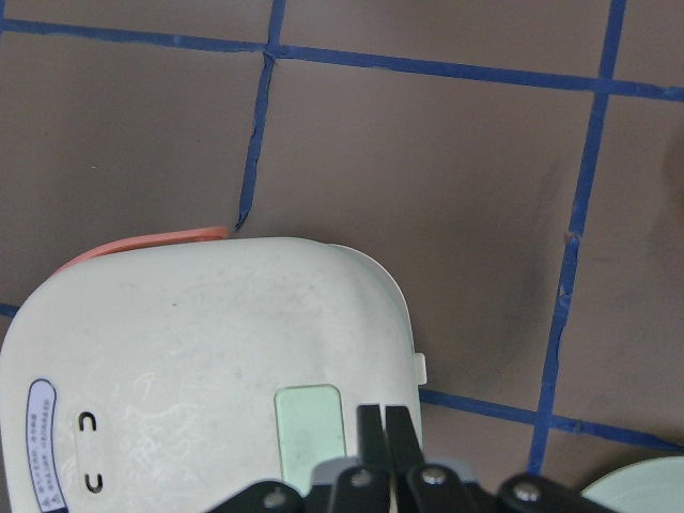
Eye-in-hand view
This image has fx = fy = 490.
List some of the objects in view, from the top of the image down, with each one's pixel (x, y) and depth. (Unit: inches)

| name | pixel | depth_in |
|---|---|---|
| white plastic lunch box | [181, 377] | 7.7 |
| pale green plate | [654, 485] | 13.0 |

